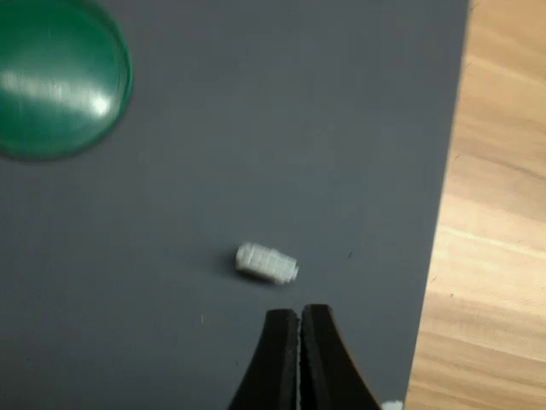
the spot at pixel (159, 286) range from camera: 24.7 cm
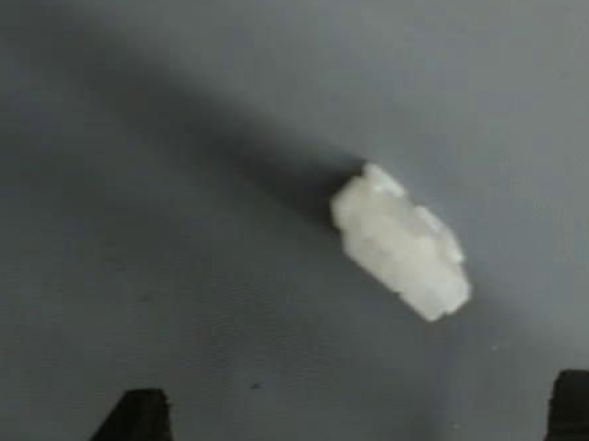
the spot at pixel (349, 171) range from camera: 15.8 cm
